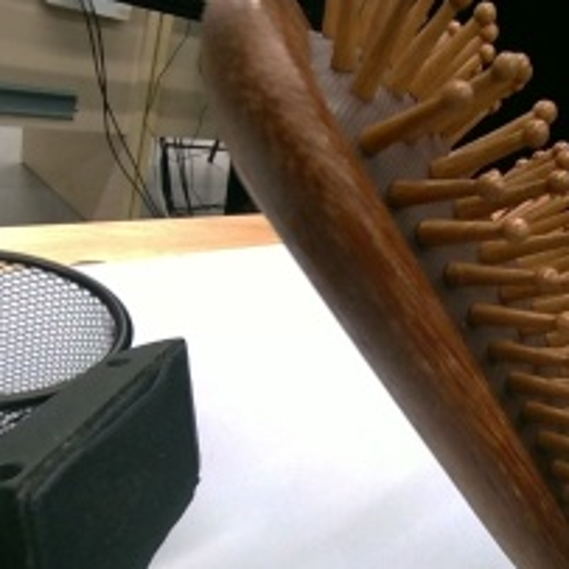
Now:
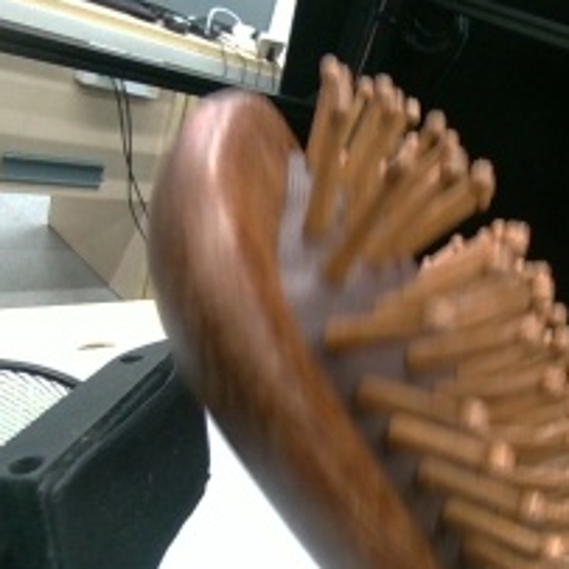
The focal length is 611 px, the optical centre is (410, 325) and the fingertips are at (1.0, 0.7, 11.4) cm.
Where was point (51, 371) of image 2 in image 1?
[47, 262]
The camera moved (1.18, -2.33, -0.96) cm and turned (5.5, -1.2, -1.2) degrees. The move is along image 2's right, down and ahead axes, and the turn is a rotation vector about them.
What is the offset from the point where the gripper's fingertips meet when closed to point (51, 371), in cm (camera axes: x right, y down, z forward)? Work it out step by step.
Same point in image 1: (47, 262)
Lens distortion: small
With the camera's turn undone = (47, 262) rotated by (-5.5, 1.2, 1.2) degrees = (67, 314)
Disparity in y = 314 - 371 = -57 px
Pixels from centre = 314 - 325 = -11 px
Depth = (focal length × move down - pixels from centre × move ahead) / disparity = (611 × (-2.33) - (-11) × (-0.96)) / (-57) = (-1423.63 - 10.56) / (-57) = -1434.19 / (-57) = 25.2 cm
Right of the camera ≈ -15.0 cm
Down from the camera ≈ 1.9 cm
From the fingertips = (right, down, depth) - fingertips = (-15.0, 1.9, 25.2) - (1.0, 0.7, 11.4) = (-16.0, 1.2, 13.8) cm
Between the fingers? no
